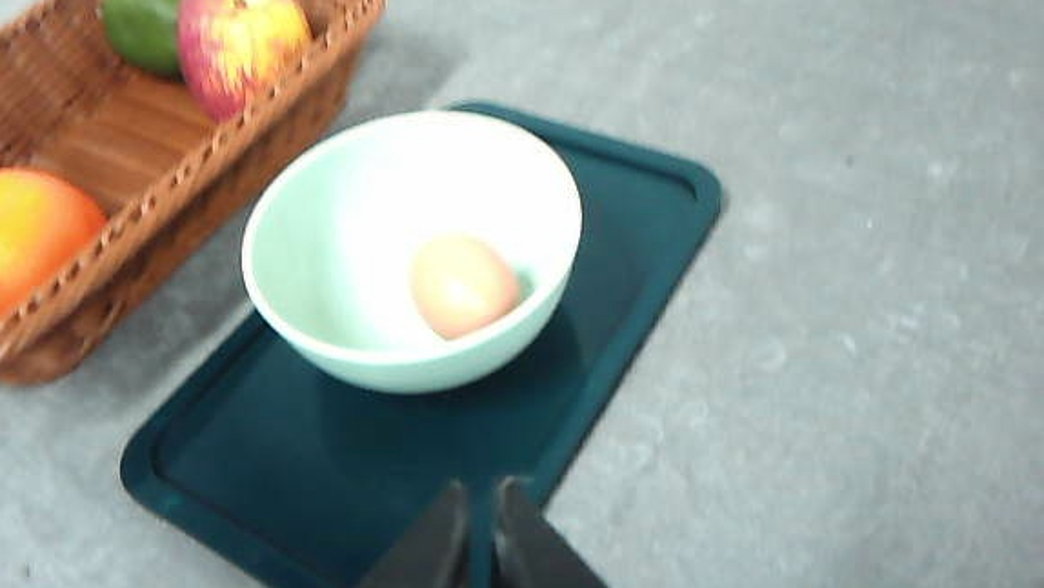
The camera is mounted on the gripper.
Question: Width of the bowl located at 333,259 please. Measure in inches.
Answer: 5.1

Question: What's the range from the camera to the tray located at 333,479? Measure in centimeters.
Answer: 32.4

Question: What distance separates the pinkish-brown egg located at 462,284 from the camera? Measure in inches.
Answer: 13.3

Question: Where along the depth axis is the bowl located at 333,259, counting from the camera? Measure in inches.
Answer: 14.1

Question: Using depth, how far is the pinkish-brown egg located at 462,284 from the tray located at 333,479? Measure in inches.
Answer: 3.7

